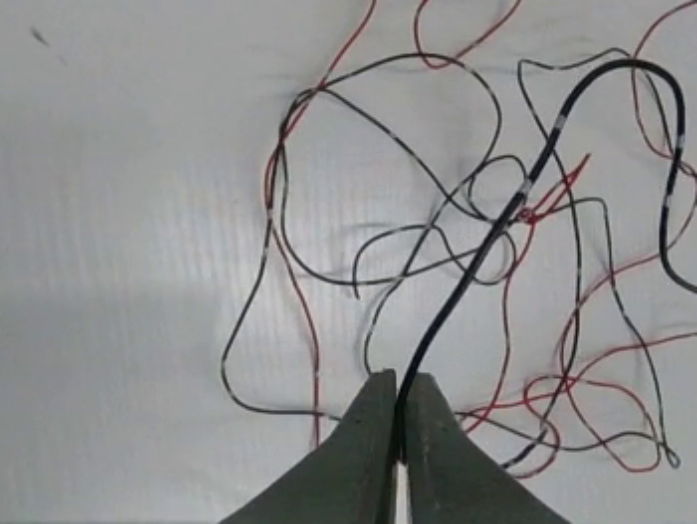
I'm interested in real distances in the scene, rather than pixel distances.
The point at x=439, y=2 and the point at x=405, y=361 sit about 0.150 m from each other.
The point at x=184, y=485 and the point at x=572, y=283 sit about 0.187 m from each other.
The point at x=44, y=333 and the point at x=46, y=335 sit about 0.001 m from each other.
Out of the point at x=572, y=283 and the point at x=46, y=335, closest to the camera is the point at x=46, y=335.
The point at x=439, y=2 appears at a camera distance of 0.328 m.
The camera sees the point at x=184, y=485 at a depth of 0.302 m.
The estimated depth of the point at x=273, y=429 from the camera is 0.311 m.
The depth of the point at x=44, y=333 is 0.287 m.
